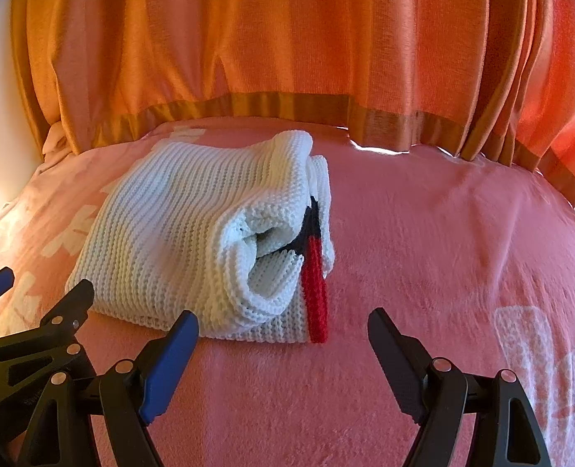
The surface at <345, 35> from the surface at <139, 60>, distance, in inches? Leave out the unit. 17.5
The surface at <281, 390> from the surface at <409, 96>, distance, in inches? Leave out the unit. 19.3
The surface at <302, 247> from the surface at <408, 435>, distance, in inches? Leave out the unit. 7.1
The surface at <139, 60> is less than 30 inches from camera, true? yes
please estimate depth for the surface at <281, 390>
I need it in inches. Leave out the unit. 6.8
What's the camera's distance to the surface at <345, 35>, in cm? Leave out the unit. 39.1
